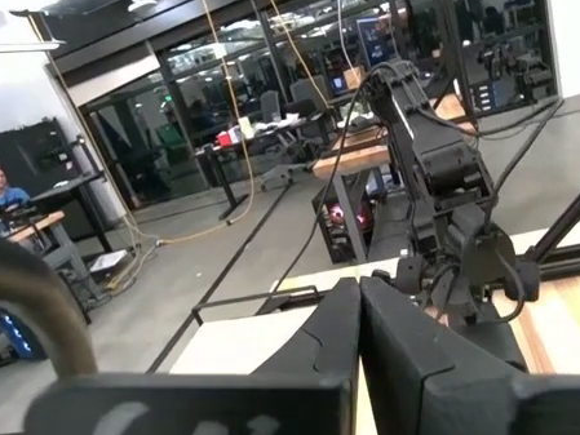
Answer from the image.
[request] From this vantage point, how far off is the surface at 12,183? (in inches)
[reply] around 151.1 in
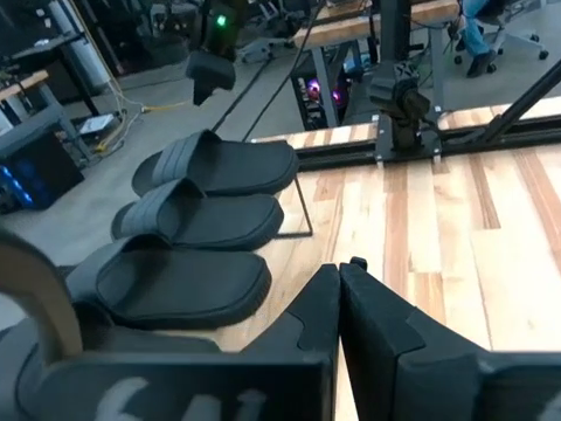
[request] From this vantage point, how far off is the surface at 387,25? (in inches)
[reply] around 24.2 in
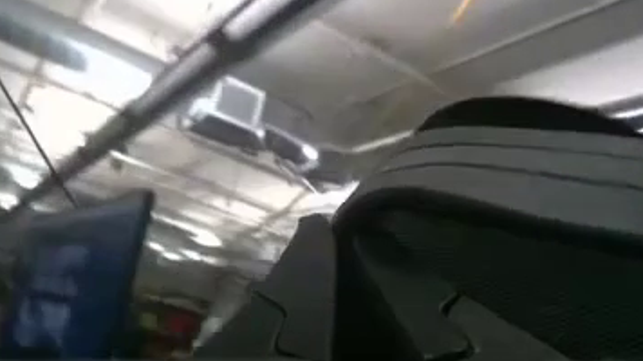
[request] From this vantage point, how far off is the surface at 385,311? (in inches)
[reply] around 3.0 in
